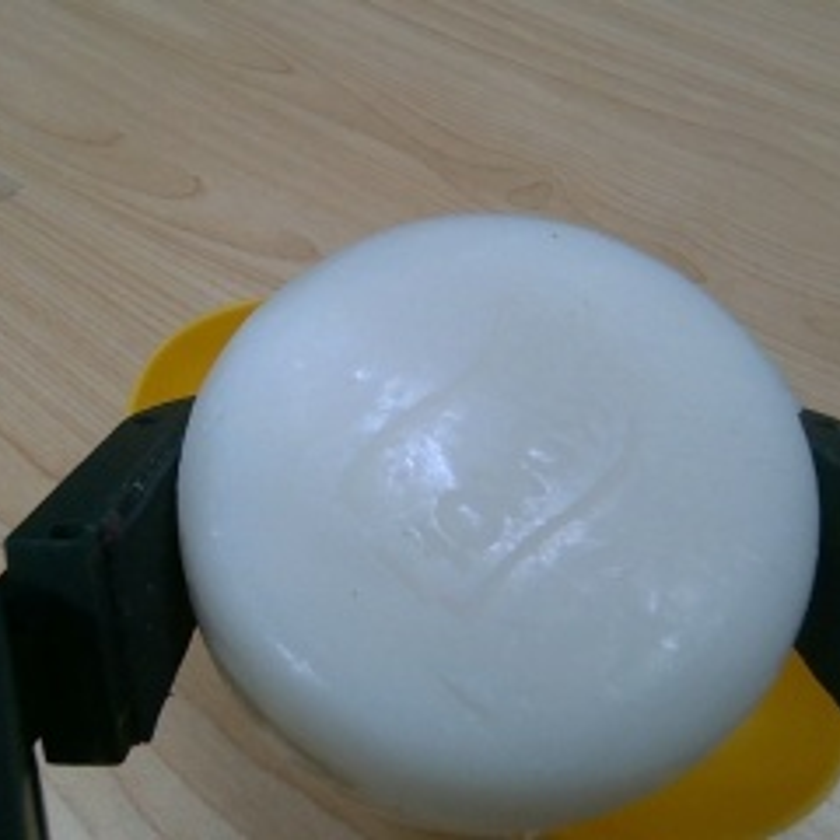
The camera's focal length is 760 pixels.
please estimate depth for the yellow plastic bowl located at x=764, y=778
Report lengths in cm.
10.4 cm
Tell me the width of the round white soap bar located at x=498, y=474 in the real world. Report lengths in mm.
63 mm
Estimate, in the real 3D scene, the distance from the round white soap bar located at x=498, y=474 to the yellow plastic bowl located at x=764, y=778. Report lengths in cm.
6.8 cm
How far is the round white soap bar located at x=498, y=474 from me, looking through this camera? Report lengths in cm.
7.3 cm
